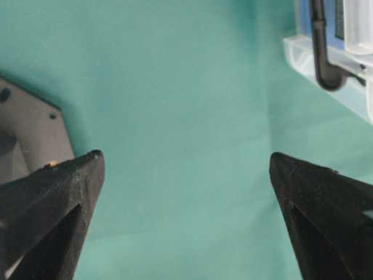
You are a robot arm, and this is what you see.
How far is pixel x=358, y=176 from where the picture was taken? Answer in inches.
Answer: It's roughly 19.1 in from the lens.
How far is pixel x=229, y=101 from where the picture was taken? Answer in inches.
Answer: It's roughly 16.9 in from the lens.
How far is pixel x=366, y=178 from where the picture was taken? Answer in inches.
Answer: It's roughly 19.2 in from the lens.
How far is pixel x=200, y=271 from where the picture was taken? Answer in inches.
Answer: It's roughly 19.5 in from the lens.
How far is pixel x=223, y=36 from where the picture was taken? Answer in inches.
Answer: It's roughly 16.0 in from the lens.
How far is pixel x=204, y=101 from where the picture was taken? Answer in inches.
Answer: It's roughly 16.7 in from the lens.
